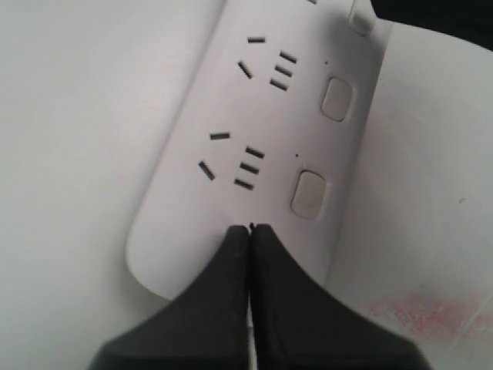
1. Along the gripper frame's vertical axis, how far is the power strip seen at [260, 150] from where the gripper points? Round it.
The up/down offset of the power strip seen at [260, 150] from the tool axis, in the tool frame, is 0.03 metres up.
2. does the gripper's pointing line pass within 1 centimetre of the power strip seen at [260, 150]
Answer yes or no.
No
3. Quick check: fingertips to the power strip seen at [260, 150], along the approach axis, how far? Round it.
The gripper's remaining advance to be level with the power strip seen at [260, 150] is 0.04 metres.
